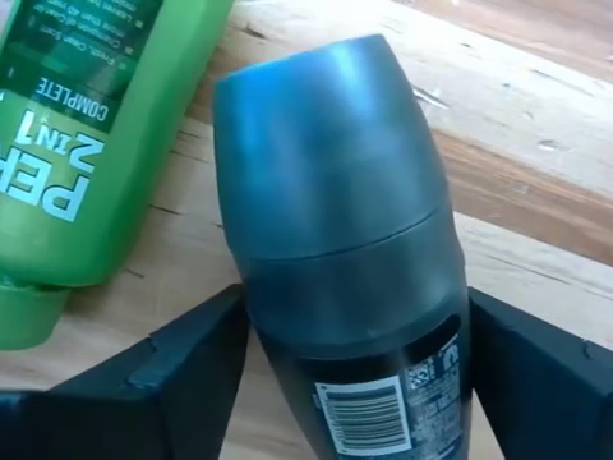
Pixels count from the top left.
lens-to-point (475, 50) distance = 10.7 centimeters
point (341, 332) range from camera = 7.3 centimeters
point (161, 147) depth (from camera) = 9.4 centimeters
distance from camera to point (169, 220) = 11.0 centimeters
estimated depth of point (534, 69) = 10.8 centimeters
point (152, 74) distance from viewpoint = 8.5 centimeters
